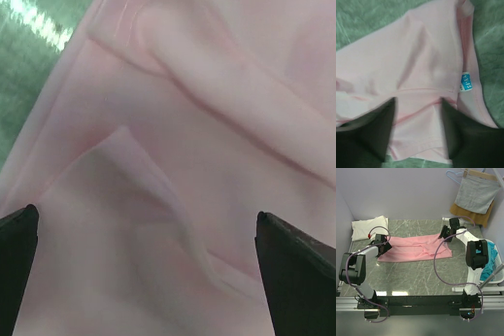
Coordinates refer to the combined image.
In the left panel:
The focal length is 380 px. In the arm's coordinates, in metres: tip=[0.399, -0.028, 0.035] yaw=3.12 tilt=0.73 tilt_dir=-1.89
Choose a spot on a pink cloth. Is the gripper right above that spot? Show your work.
Pink cloth: at (259, 84)
Where the gripper would land: (136, 204)
Error right in the picture ≈ 0.055 m
Error up in the picture ≈ 0.052 m
Picture right, in the arm's axes = (cos(yaw), sin(yaw)) = (cos(3.12), sin(3.12)) = (-1.000, 0.022)
Picture up, in the arm's axes = (-sin(yaw), cos(yaw)) = (-0.022, -1.000)
Move = error right × picture right + error up × picture up = 0.055 × (-1.000, 0.022) + 0.052 × (-0.022, -1.000) = (-0.056, -0.051) m
Target = tip + move = (0.399, -0.028) + (-0.056, -0.051) = (0.343, -0.079) m
Length of the move = √((-0.056)² + (-0.051)²) = 0.076 m
Lined up (within 0.02 m)? 0.076 ≥ 0.02, so no
